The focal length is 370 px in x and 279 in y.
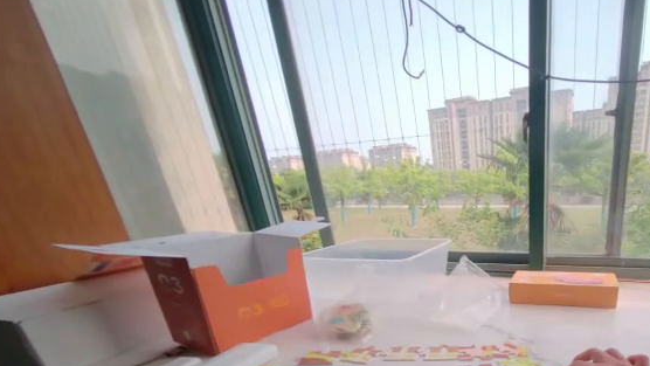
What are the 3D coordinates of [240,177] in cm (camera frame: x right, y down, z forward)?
(-24.3, -0.7, 140.3)

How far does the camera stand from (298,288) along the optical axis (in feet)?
2.54

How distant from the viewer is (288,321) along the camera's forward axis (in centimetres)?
75.3

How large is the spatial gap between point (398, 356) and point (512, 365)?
184mm

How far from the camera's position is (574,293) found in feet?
1.94

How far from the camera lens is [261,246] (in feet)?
2.77

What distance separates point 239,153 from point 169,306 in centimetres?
78.2

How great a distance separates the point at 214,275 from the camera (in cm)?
66.0

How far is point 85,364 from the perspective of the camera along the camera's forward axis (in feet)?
2.34

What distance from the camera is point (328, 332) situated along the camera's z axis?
26.41 inches

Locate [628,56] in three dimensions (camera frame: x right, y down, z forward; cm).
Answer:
(63.5, -38.2, 76.7)

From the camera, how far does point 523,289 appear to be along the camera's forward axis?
0.66 metres

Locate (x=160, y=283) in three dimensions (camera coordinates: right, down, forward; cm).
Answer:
(-26.0, 22.2, 70.8)

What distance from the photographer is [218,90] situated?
1.39 m
